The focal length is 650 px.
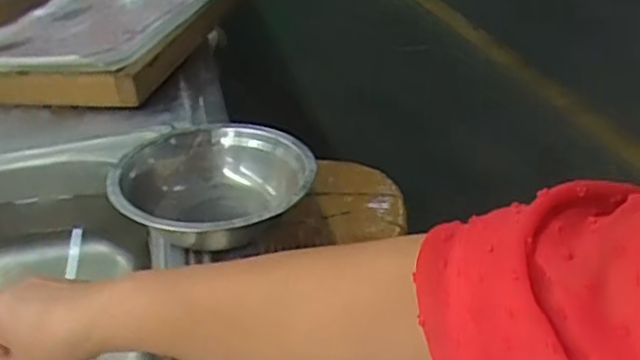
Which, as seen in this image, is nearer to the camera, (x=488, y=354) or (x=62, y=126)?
(x=488, y=354)

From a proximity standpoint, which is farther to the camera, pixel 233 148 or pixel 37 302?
pixel 233 148

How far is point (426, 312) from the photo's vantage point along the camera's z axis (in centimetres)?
28.8

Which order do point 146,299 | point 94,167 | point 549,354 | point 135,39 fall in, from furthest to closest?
point 135,39 > point 94,167 > point 146,299 > point 549,354

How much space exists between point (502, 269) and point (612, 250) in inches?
1.56

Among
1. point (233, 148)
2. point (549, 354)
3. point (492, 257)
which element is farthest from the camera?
point (233, 148)

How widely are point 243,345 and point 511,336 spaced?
0.527 ft

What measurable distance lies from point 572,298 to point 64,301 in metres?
0.303

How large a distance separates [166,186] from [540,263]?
38.0 cm

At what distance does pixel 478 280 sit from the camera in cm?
26.1

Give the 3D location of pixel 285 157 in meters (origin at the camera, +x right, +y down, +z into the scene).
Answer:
(-0.031, -0.021, 0.583)

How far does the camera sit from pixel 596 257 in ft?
0.777

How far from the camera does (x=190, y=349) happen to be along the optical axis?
375 millimetres

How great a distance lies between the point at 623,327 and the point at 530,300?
33mm

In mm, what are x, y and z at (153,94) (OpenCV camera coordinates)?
(-203, -104, 790)

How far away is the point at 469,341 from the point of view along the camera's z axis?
267 millimetres

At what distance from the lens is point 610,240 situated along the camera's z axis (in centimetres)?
23.8

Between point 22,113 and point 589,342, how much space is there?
753 millimetres

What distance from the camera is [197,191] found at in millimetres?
603

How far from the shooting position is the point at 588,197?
10.66 inches

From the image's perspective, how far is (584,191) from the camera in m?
0.270

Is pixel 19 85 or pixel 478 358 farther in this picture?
pixel 19 85

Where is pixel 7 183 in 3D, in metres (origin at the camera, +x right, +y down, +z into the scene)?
(-0.338, 0.004, 0.702)
